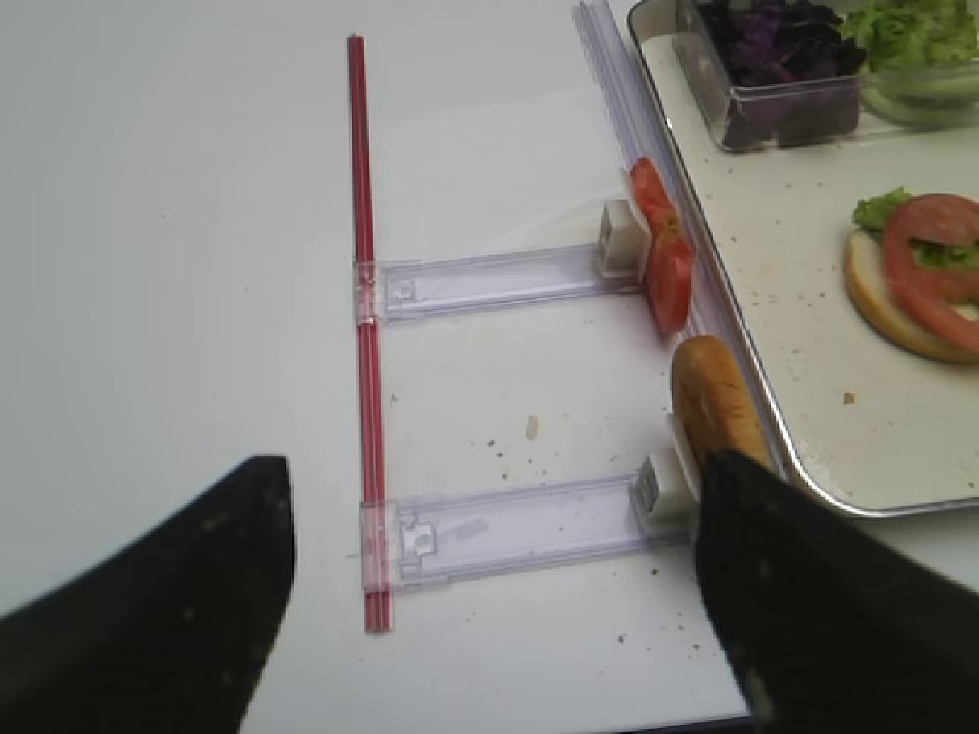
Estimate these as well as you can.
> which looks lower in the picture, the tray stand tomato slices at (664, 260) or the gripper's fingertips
the gripper's fingertips
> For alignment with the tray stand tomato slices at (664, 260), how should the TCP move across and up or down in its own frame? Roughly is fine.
right by 0.08 meters and down by 0.03 meters
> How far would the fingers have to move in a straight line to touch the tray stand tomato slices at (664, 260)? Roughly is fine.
0.26 meters
